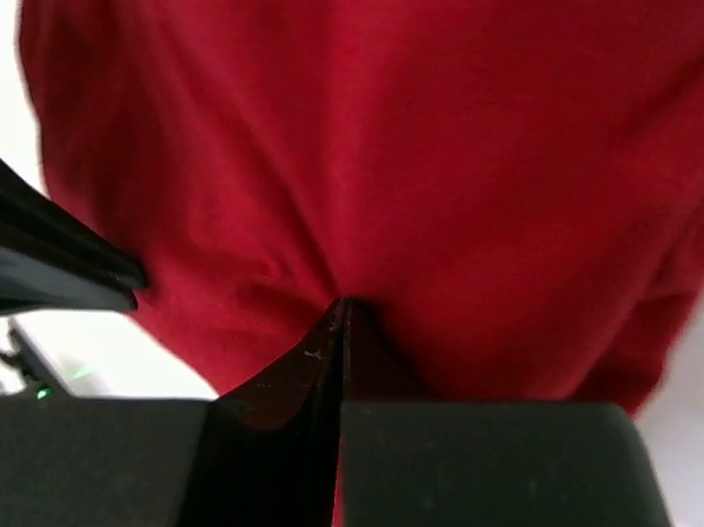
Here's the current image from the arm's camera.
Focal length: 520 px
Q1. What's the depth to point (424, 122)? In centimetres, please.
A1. 11.6 centimetres

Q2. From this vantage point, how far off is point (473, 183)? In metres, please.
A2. 0.114 metres

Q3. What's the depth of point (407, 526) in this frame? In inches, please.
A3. 1.2 inches

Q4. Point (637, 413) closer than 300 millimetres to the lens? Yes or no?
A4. yes

